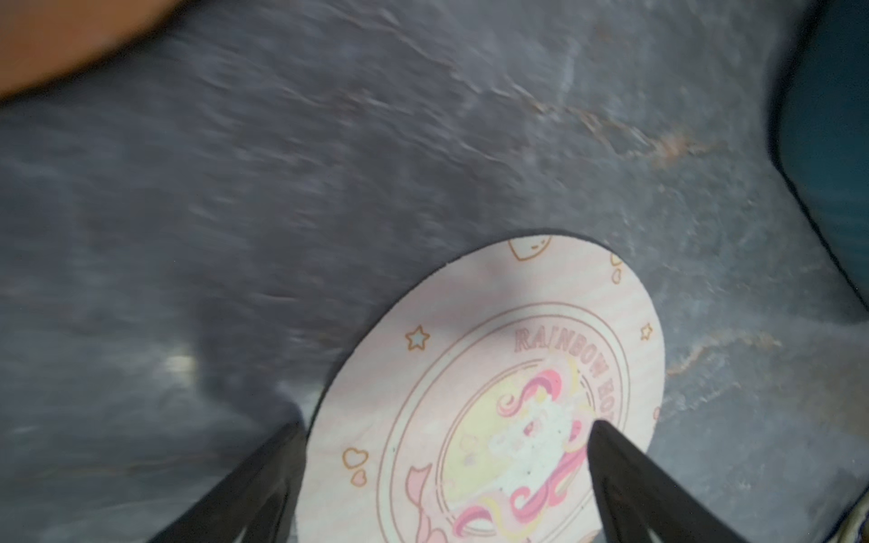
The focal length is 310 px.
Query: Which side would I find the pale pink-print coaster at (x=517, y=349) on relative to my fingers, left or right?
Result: right
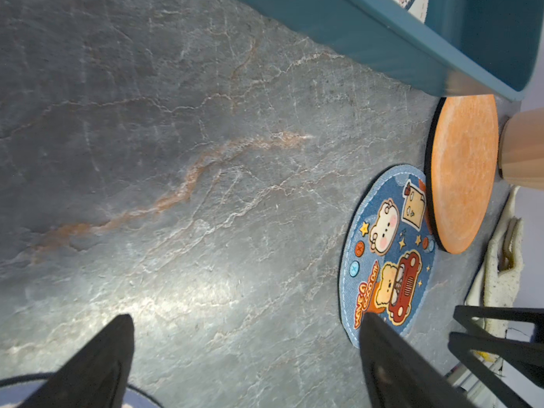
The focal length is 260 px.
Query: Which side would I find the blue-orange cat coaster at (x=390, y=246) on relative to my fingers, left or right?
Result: right
